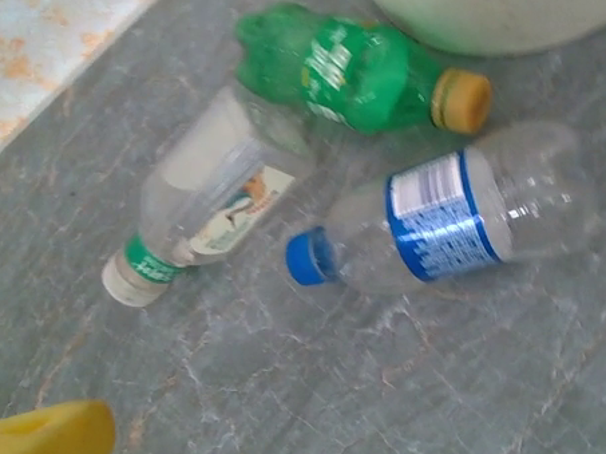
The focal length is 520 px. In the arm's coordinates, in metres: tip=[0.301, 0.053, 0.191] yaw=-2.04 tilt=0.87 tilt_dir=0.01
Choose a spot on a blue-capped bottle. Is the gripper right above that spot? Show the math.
Blue-capped bottle: pixel (459, 221)
Going straight down, the gripper lands at: (559, 401)
Gap right in the picture ≈ -0.024 m
Gap up in the picture ≈ 0.075 m
Picture right, in the arm's axes = (cos(yaw), sin(yaw)) = (cos(-2.04), sin(-2.04)) = (-0.452, -0.892)
Picture up, in the arm's axes = (-sin(yaw), cos(yaw)) = (0.892, -0.452)
Move = gap right · picture right + gap up · picture up = -0.024 · (-0.452, -0.892) + 0.075 · (0.892, -0.452) = (0.078, -0.012) m
Target = tip + move = (0.301, 0.053) + (0.078, -0.012) = (0.379, 0.041) m
Distance to move = √(0.078² + (-0.012)²) = 0.079 m
Lined up (within 0.02 m)? 0.079 ≥ 0.02, so no
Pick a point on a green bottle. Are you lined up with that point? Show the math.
Green bottle: pixel (344, 71)
Going straight down, the gripper lands at: (559, 401)
Gap right in the picture ≈ -0.082 m
Gap up in the picture ≈ 0.166 m
Picture right, in the arm's axes = (cos(yaw), sin(yaw)) = (cos(-2.04), sin(-2.04)) = (-0.452, -0.892)
Picture up, in the arm's axes = (-sin(yaw), cos(yaw)) = (0.892, -0.452)
Move = gap right · picture right + gap up · picture up = -0.082 · (-0.452, -0.892) + 0.166 · (0.892, -0.452) = (0.185, -0.002) m
Target = tip + move = (0.301, 0.053) + (0.185, -0.002) = (0.486, 0.051) m
Distance to move = √(0.185² + (-0.002)²) = 0.185 m
Lined up (within 0.02 m)? 0.185 ≥ 0.02, so no
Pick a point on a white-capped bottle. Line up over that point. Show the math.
White-capped bottle: pixel (210, 204)
Going straight down, the gripper lands at: (559, 401)
Gap right in the picture ≈ -0.173 m
Gap up in the picture ≈ 0.109 m
Picture right, in the arm's axes = (cos(yaw), sin(yaw)) = (cos(-2.04), sin(-2.04)) = (-0.452, -0.892)
Picture up, in the arm's axes = (-sin(yaw), cos(yaw)) = (0.892, -0.452)
Move = gap right · picture right + gap up · picture up = -0.173 · (-0.452, -0.892) + 0.109 · (0.892, -0.452) = (0.175, 0.105) m
Target = tip + move = (0.301, 0.053) + (0.175, 0.105) = (0.476, 0.158) m
Distance to move = √(0.175² + 0.105²) = 0.204 m
Lined up to begin with (within 0.02 m)? 0.204 ≥ 0.02, so no
